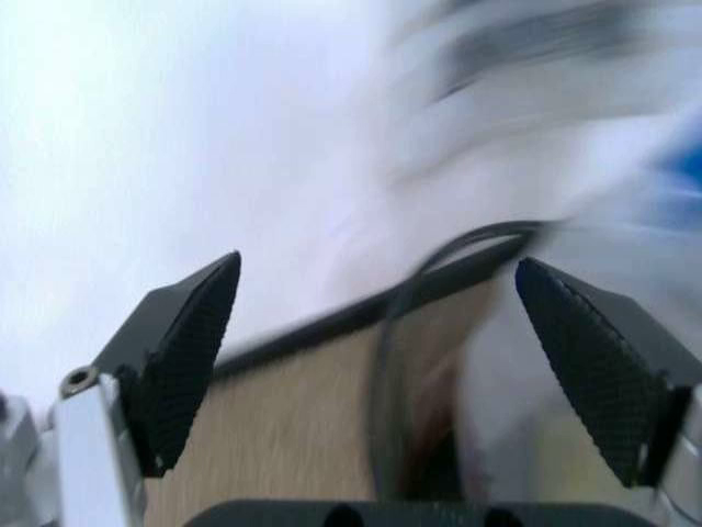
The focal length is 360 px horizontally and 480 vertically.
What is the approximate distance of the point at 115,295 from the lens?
0.416 m

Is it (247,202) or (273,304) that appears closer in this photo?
(247,202)

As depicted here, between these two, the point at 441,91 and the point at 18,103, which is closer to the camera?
the point at 18,103

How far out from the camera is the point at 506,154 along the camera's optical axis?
1.570 feet

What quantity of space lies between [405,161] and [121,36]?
11.59 inches

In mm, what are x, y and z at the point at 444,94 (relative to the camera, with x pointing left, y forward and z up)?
(-104, 389, 140)

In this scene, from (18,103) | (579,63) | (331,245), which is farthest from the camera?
(331,245)

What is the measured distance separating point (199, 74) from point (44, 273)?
0.239 metres

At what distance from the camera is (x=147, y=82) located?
31.1 centimetres

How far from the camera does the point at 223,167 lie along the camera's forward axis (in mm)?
374

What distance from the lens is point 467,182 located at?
0.485 m

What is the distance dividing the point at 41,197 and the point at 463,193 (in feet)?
1.566

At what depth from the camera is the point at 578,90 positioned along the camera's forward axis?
1.284 ft

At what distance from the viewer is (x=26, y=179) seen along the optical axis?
0.323 m

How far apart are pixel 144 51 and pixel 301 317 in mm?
321

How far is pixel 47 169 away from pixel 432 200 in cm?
42.0

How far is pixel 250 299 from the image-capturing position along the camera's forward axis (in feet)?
1.584

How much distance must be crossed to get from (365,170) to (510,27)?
18.3cm

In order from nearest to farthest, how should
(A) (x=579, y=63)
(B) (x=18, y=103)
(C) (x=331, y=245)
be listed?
(B) (x=18, y=103)
(A) (x=579, y=63)
(C) (x=331, y=245)

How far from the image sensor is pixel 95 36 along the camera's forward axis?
28.4cm

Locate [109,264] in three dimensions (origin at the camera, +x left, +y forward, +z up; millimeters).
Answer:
(266, 392, 2)

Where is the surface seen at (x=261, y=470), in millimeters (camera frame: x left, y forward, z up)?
(124, 504, -217)

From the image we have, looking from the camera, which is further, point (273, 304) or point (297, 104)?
point (273, 304)
